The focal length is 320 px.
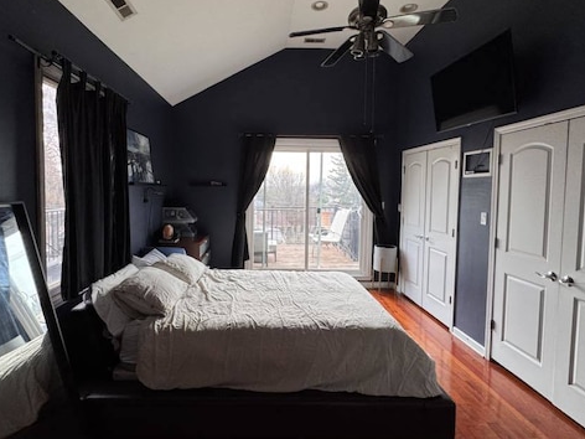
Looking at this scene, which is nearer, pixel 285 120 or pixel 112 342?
pixel 112 342

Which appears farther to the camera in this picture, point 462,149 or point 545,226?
point 462,149

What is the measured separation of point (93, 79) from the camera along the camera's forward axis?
1.95 meters

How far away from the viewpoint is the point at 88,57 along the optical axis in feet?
6.72

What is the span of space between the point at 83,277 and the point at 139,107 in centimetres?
189

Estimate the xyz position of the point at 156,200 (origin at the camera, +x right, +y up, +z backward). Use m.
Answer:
(-1.68, 0.25, -3.77)

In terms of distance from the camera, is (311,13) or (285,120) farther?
(285,120)

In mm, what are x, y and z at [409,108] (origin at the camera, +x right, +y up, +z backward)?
(1502, 1466, -4205)

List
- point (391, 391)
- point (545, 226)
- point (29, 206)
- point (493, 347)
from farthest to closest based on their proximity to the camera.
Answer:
point (493, 347) > point (545, 226) > point (391, 391) > point (29, 206)

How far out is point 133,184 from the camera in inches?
115

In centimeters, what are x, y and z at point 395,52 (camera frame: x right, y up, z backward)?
(74, 123, -232)

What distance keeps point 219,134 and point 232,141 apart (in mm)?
201

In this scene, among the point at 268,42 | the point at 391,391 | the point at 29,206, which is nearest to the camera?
the point at 29,206

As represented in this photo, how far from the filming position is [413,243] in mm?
4239

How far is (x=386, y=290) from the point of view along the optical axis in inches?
187

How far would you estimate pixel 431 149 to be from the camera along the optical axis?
374 cm

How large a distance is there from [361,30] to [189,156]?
3.00 metres

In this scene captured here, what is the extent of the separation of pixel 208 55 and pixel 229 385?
3122 millimetres

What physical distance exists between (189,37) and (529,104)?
283 centimetres

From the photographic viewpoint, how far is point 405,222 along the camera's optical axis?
14.5 ft

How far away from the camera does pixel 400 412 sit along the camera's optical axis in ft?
6.18

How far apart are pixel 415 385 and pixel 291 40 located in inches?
158

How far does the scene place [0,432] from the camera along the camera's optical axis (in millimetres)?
1197
